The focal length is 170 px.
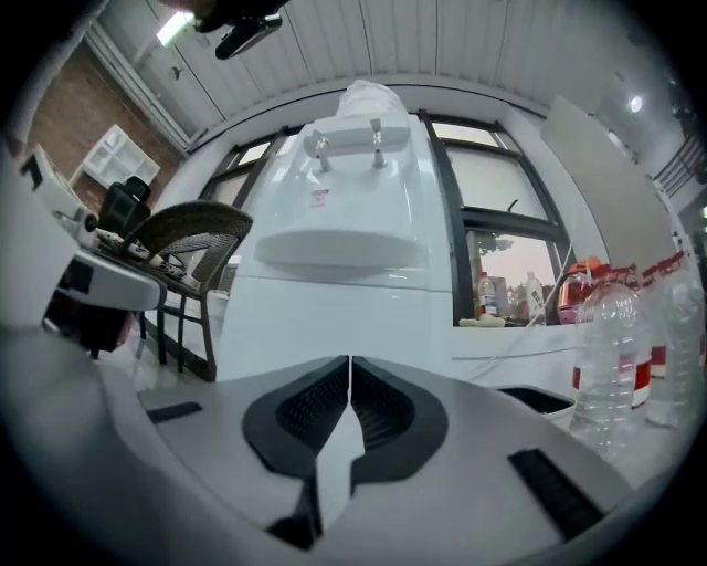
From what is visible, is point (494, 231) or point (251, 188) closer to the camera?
point (494, 231)

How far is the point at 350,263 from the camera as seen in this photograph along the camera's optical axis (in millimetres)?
188

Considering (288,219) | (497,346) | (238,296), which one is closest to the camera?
(238,296)

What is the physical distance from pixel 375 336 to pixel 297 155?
1.265 feet

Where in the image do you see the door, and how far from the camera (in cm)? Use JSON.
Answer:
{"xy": [330, 314], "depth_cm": 18.9}

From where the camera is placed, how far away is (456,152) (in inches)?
42.33

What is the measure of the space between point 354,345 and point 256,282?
157 millimetres

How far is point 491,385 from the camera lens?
0.359 meters

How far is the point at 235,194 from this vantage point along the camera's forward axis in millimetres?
1512

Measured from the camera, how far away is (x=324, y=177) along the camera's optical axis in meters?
0.300

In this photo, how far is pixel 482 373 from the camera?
378 mm

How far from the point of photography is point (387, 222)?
237 mm

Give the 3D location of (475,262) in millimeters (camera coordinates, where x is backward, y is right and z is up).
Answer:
(-819, 684, 85)

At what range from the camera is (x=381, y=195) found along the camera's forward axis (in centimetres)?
26.0

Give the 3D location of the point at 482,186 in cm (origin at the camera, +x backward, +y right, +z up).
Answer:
(-93.5, 91.7, 65.3)

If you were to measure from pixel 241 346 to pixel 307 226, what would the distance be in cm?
18.6

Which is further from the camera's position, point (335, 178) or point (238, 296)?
point (335, 178)

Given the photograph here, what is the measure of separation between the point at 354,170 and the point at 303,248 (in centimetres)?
21.0
